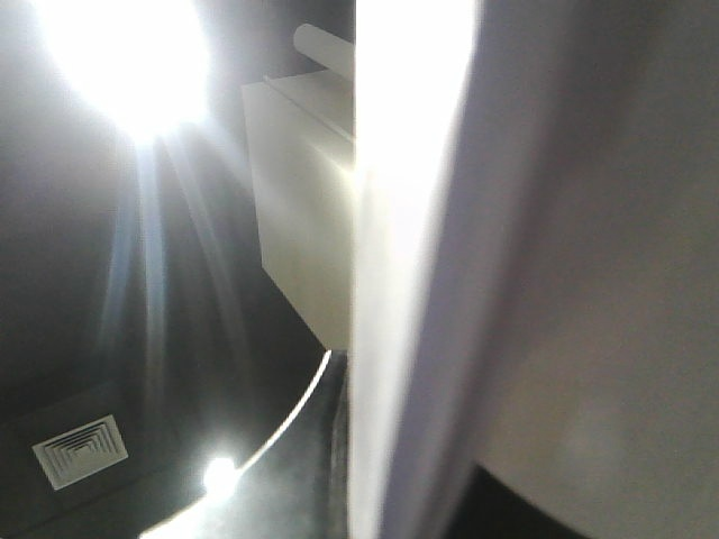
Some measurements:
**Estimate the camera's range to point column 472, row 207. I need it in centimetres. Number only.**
9.5

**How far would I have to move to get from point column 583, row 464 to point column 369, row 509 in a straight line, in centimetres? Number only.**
14.9

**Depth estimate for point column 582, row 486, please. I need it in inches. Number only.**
7.5

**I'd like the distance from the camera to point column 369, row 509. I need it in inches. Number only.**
3.9

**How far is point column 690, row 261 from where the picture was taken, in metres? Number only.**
0.194

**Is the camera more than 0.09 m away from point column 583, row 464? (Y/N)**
Y

